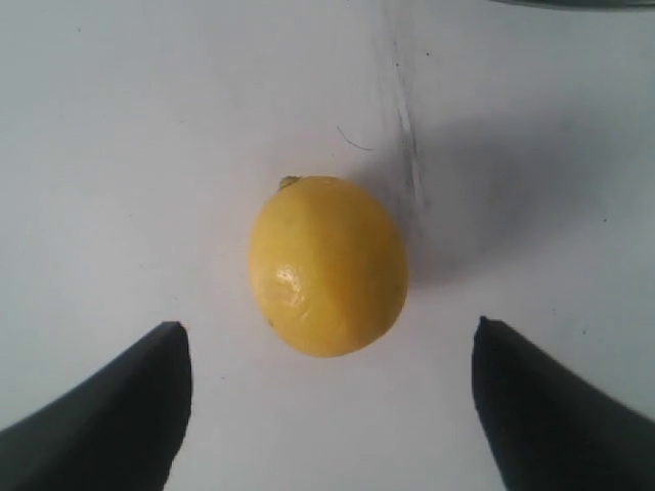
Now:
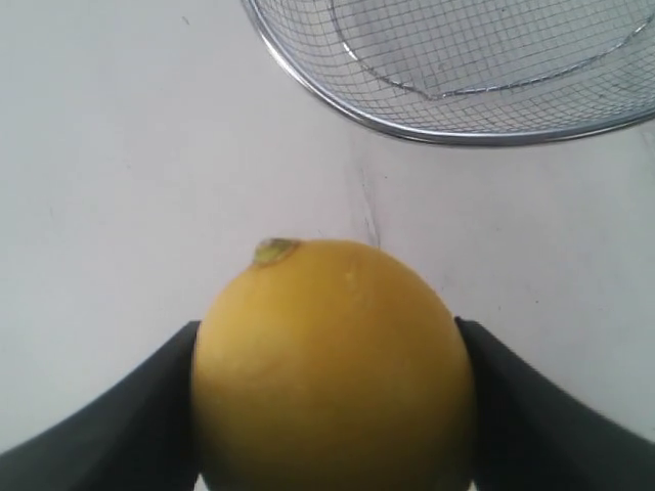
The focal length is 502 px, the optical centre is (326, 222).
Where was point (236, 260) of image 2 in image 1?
[232, 162]
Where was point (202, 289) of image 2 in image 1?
[189, 199]
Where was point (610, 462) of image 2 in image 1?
on the gripper
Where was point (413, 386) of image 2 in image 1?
moved
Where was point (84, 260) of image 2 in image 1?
[35, 158]
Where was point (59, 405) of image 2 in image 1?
[22, 335]
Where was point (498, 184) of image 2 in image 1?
[576, 66]
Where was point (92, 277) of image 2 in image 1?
[48, 181]
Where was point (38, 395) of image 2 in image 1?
out of view
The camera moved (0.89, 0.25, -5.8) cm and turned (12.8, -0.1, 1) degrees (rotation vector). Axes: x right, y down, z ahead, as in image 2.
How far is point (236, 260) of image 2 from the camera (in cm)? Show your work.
In image 1: (232, 162)
Lens distortion: small
Without the rotation = (232, 162) rotated by (-12.8, 0.1, -1) degrees = (233, 276)
Shift in y = 276 - 260 = 16 px
Pixels from centre = 276 - 222 = 54 px
Depth = (focal length * move down - pixels from centre * move ahead) / shift = (502 * 0.25 - 54 * (-5.8)) / 16 = (125.5 - (-313.2)) / 16 = 438.7 / 16 = 27.4 cm
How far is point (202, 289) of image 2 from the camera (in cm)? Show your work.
In image 1: (189, 199)
Lens distortion: small
Without the rotation = (189, 199) rotated by (-12.8, 0.1, -1) degrees = (188, 315)
Shift in y = 315 - 289 = 26 px
Pixels from centre = 315 - 222 = 93 px
Depth = (focal length * move down - pixels from centre * move ahead) / shift = (502 * 0.25 - 93 * (-5.8)) / 26 = (125.5 - (-539.4)) / 26 = 664.9 / 26 = 25.6 cm
